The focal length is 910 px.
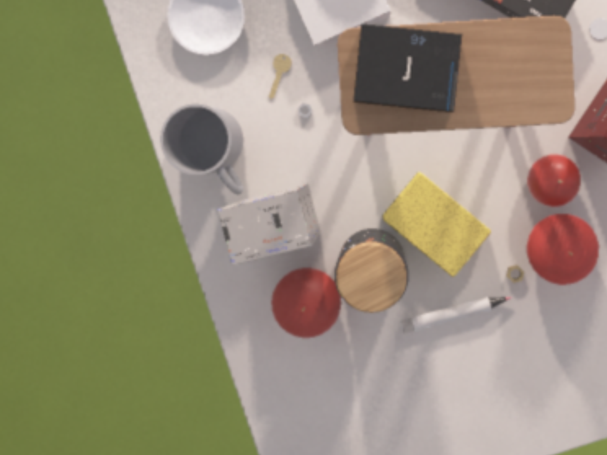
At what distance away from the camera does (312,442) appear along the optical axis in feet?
3.727

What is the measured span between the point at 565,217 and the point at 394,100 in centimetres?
34.8

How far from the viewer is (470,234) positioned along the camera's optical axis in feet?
3.470

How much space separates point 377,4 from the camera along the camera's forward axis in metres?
1.038

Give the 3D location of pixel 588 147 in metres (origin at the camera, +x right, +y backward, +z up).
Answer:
(0.333, -1.048, 0.093)

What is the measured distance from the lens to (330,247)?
1.113 meters

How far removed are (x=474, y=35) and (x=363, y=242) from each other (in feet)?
0.898

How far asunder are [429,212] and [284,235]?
0.197 meters

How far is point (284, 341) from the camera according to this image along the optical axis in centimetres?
112.8

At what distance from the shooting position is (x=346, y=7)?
1.041 metres

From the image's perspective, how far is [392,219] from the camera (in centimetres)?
106.4

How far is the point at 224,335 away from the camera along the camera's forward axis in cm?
113.3

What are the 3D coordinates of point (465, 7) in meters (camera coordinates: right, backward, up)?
(0.194, -1.074, 0.264)

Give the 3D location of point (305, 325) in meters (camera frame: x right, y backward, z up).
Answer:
(0.003, -1.050, -0.111)

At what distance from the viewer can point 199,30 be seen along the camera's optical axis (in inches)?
43.22
